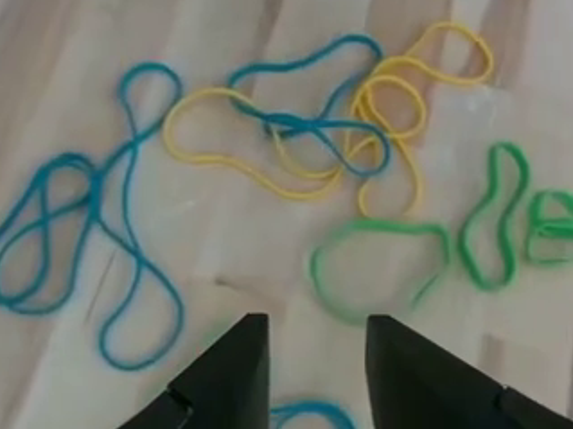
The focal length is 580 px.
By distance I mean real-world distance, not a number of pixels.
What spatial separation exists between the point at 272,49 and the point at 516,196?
0.139 meters

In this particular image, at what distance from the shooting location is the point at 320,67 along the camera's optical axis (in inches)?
11.59

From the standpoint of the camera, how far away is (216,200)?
26.1 centimetres

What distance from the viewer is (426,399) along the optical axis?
0.079 m

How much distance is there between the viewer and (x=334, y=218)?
0.267 metres

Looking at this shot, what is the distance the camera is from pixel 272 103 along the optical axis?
11.13 inches

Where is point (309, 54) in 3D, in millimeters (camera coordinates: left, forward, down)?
(-11, 296, -79)

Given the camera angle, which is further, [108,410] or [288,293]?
[288,293]

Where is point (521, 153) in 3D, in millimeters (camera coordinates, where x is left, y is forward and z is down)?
(-116, 294, -30)

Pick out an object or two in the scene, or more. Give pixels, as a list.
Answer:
- rubber bands (261, 124)

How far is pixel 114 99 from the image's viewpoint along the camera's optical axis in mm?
270

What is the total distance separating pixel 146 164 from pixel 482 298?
0.163 m

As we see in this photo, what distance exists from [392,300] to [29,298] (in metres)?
0.153

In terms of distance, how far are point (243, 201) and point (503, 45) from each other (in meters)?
0.168

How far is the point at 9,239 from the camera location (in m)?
0.241

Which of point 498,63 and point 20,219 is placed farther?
point 498,63

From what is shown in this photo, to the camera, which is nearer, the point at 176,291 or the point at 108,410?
the point at 108,410

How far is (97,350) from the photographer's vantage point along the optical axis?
231 mm
